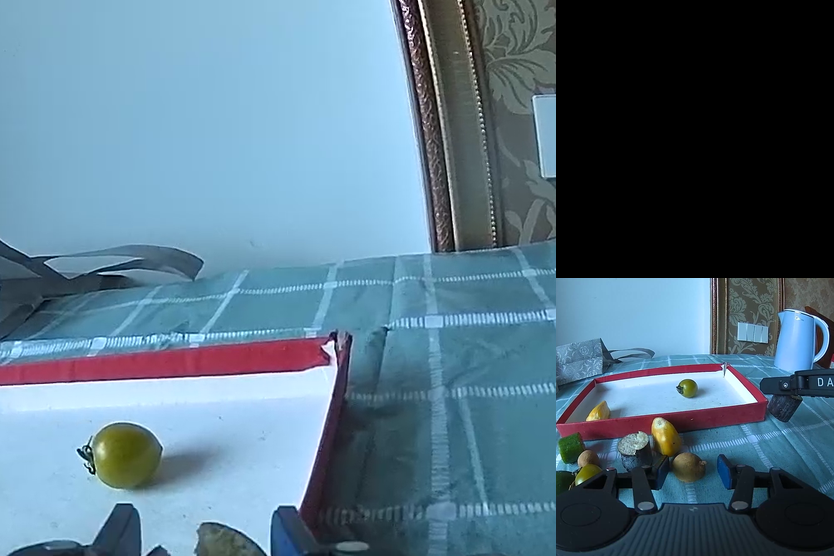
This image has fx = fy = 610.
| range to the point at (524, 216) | 649 millimetres |
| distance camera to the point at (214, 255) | 820 millimetres |
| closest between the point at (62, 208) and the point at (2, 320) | the point at (2, 320) |
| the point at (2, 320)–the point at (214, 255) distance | 324 millimetres |
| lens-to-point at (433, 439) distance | 300 millimetres |
